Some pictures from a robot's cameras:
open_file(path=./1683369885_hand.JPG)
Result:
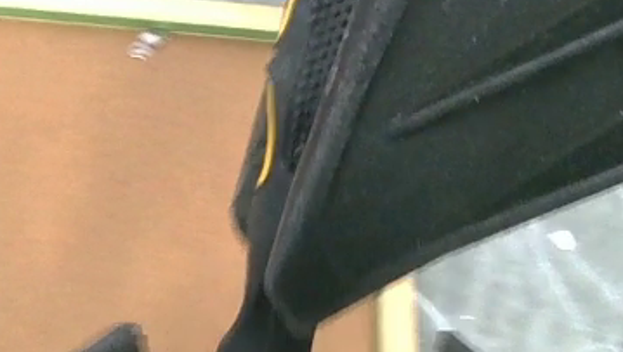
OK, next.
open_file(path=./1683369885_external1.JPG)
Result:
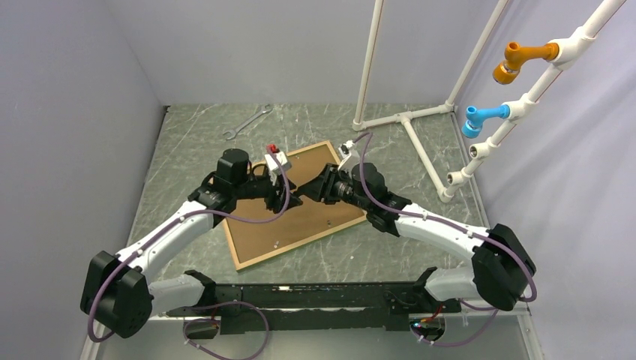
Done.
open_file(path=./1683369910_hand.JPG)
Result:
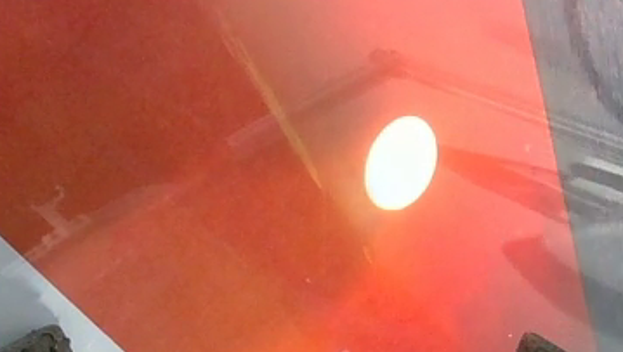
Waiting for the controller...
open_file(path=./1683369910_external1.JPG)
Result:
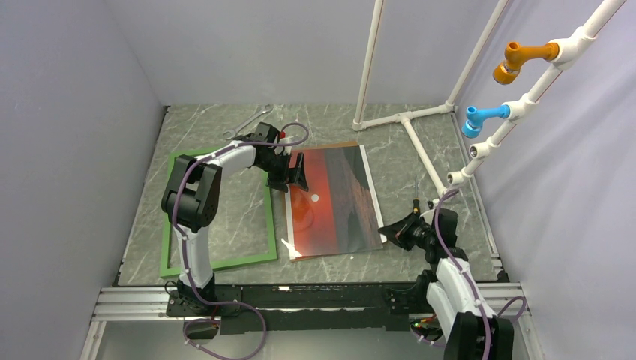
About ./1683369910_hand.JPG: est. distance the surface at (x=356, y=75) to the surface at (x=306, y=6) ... 22 mm.
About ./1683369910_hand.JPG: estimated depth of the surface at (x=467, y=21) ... 186 mm.
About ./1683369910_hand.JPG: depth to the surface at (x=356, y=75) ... 171 mm.
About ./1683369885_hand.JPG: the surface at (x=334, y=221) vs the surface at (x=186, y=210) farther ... The surface at (x=186, y=210).
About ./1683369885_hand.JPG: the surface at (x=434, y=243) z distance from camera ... 119 mm.
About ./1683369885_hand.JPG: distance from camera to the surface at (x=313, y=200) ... 118 mm.
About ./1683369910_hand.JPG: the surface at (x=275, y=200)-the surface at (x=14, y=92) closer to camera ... The surface at (x=14, y=92).
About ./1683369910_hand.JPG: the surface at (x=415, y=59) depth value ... 181 mm.
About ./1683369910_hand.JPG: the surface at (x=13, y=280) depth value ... 138 mm.
